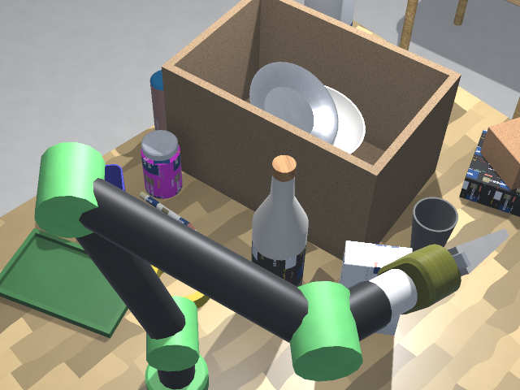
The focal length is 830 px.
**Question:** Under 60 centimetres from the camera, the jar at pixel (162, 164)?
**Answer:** No.

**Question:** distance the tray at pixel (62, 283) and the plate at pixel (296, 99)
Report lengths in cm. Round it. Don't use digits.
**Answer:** Forty-eight centimetres.

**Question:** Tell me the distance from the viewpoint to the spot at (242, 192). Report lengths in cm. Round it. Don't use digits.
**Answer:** One hundred thirty-six centimetres.

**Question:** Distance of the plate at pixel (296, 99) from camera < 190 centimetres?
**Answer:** Yes.

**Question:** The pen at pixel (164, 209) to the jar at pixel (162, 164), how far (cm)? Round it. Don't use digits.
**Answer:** Eight centimetres.

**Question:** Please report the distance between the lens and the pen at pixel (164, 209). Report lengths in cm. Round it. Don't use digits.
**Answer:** One hundred thirty-six centimetres.

